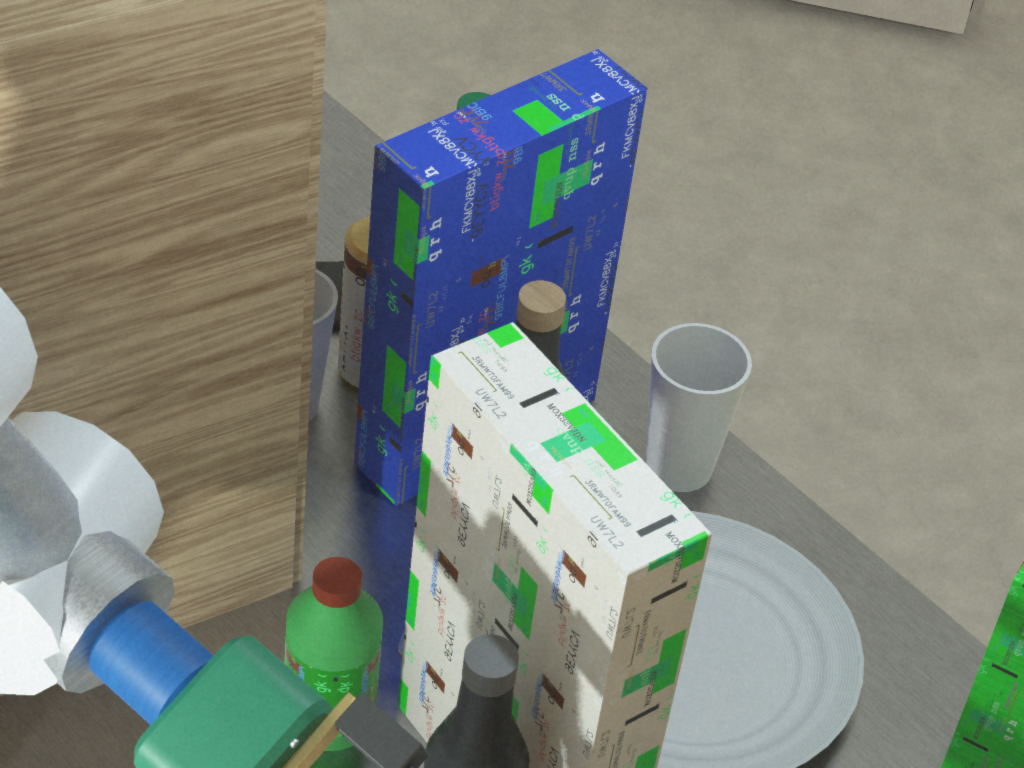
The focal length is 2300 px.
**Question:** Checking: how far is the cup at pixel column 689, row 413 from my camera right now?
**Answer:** 1.60 meters

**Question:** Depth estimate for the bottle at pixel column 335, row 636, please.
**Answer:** 1.40 meters

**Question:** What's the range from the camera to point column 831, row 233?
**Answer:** 3.04 meters

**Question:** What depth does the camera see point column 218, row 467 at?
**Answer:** 1.44 meters

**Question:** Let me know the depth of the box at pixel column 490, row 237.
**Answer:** 1.50 meters

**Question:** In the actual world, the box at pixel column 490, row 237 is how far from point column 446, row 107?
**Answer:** 1.67 meters

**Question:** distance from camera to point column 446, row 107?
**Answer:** 3.15 meters

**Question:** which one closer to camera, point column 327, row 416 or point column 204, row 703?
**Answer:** Point column 204, row 703

